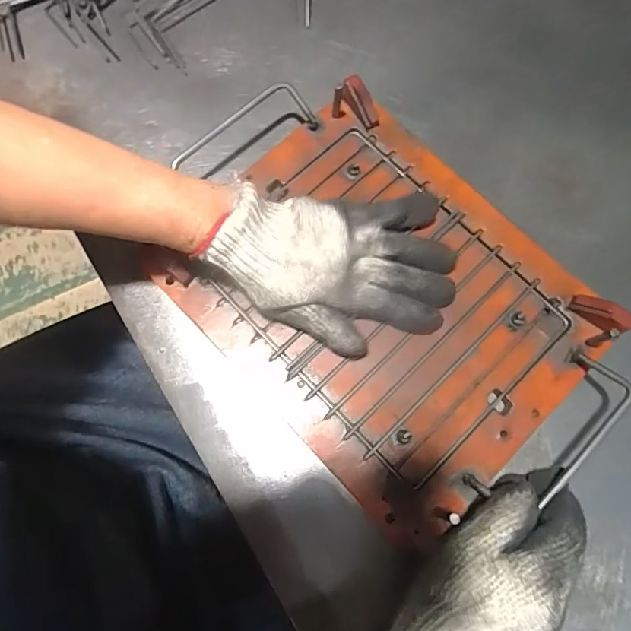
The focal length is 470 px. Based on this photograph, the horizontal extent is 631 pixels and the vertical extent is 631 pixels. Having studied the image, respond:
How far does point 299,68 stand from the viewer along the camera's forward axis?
1.475ft

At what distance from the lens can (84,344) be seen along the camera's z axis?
1.501ft

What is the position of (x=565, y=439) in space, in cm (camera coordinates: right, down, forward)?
(19.2, 9.5, 36.3)

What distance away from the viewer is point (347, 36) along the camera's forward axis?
0.458 metres

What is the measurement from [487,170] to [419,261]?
0.440 feet

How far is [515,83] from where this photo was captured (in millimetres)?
430

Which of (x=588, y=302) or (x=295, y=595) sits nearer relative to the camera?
(x=295, y=595)

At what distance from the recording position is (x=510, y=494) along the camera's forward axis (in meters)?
0.298

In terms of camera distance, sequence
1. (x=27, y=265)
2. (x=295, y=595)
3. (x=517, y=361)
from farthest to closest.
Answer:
1. (x=27, y=265)
2. (x=517, y=361)
3. (x=295, y=595)

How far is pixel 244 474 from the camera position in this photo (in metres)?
0.351

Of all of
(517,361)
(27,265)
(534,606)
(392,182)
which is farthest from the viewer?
(27,265)

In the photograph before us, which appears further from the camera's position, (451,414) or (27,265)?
(27,265)

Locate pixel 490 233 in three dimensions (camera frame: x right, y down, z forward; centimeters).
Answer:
(14.5, -6.8, 39.4)

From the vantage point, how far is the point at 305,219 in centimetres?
33.1

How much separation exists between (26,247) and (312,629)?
1.138m

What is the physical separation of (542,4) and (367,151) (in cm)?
25.6

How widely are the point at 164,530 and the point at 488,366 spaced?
314 mm

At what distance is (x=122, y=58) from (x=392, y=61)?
0.832 feet

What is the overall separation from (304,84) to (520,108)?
0.198 m

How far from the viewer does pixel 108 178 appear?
0.922 ft

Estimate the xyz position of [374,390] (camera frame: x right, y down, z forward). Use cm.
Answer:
(4.5, 5.7, 35.7)

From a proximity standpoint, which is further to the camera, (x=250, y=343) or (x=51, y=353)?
(x=51, y=353)

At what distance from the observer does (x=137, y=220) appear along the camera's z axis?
0.292 m
